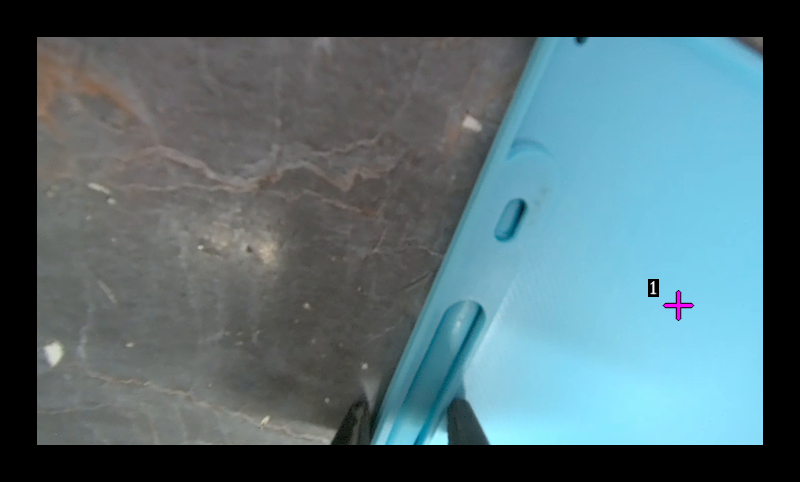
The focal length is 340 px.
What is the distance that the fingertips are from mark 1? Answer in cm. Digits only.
7.7
